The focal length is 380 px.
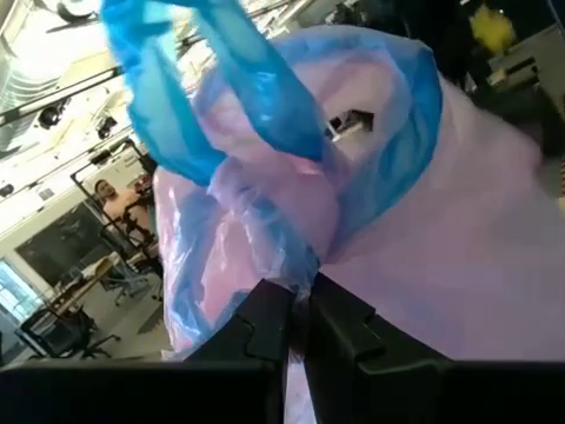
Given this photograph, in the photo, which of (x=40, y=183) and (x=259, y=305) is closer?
(x=259, y=305)

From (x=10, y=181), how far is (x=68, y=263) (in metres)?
1.22

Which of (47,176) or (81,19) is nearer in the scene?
(81,19)

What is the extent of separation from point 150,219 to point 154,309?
4.739 feet

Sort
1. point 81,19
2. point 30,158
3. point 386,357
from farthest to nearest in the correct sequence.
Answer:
point 30,158
point 81,19
point 386,357

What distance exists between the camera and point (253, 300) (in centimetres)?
7.9

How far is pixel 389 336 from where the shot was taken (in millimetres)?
65

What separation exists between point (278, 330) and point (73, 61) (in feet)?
14.46

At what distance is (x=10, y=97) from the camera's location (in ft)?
11.14

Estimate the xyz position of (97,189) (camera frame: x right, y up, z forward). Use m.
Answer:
(-2.018, 0.249, 4.017)

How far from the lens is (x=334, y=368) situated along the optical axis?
70 mm

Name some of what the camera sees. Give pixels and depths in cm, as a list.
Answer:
- blue drawstring hem (293, 277): 9.2 cm

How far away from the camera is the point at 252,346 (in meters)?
0.06

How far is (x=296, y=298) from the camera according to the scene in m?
0.09

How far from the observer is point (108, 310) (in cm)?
495.2

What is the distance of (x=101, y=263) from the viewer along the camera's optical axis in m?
4.69

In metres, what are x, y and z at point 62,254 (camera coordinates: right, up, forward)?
(-2.800, -0.548, 4.666)

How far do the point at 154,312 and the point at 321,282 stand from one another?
16.001 feet
